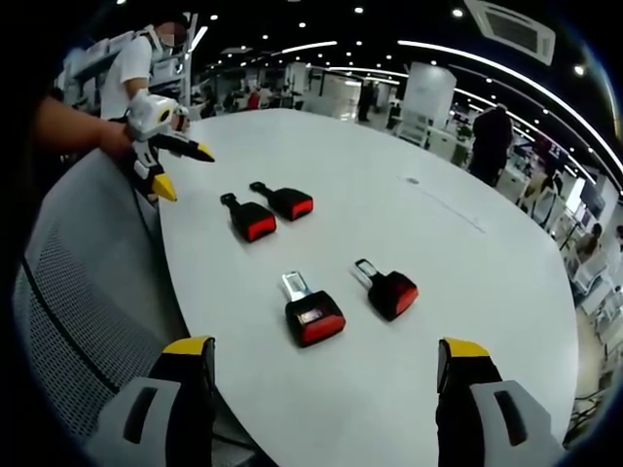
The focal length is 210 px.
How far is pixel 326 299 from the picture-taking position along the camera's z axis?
0.213 meters

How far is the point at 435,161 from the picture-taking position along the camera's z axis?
0.828 meters

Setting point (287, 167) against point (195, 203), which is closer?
point (195, 203)

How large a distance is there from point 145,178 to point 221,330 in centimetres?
24.9

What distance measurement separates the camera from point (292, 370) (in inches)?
6.94

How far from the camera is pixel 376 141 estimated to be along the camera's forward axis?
877mm

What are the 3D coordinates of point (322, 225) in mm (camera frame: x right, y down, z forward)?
(7, -28, 350)

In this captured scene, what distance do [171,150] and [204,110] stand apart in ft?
17.354

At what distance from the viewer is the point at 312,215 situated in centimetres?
36.7

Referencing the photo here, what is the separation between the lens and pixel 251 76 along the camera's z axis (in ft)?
12.819

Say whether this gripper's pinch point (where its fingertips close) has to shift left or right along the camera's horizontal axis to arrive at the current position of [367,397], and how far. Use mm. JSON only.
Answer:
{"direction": "right", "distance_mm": 44}

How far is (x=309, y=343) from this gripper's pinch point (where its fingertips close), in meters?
0.083

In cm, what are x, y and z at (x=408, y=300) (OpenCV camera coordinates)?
(10.7, 6.9, 22.4)

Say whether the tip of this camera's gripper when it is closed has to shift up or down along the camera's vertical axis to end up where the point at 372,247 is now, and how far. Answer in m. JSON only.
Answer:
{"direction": "up", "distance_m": 0.053}

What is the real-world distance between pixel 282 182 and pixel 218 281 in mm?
284

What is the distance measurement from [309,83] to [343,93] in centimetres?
90.6

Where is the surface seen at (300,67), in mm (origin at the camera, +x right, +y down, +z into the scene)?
(-462, -4451, 3884)

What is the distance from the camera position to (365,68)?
4005mm

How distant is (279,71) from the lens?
392.0 cm

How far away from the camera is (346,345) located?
0.202 m

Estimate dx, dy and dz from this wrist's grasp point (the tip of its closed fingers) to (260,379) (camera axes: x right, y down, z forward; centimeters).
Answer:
(-6.0, 7.2, 3.8)

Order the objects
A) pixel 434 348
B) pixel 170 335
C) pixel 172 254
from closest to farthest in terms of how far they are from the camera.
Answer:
pixel 170 335
pixel 434 348
pixel 172 254

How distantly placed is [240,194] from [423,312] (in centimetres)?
39.2

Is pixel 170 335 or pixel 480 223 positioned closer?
pixel 170 335

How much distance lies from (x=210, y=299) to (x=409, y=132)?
3.304 metres

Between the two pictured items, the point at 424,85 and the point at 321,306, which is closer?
the point at 321,306

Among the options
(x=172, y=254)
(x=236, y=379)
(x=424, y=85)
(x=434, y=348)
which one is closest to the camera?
(x=236, y=379)
